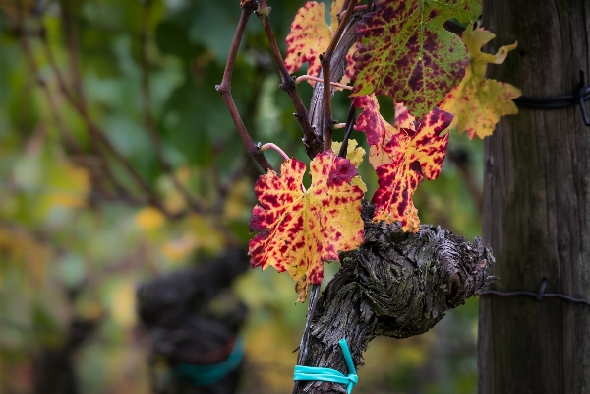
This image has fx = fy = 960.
Operator: Give me the width of the knot on vine trunk located at [415, 275], please. Measure in inches. Answer in JSON.
Robot: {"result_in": 3.6}
Operator: Set the gripper width for the leaf petiole located at [321, 80]: how wide is it? Measure in inches. Answer in JSON.
Robot: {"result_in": 0.1}
Operator: Looking at the autumn grape leaf located at [306, 218], how wide is it? Measure in inches. Answer in JSON.
Robot: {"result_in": 3.9}
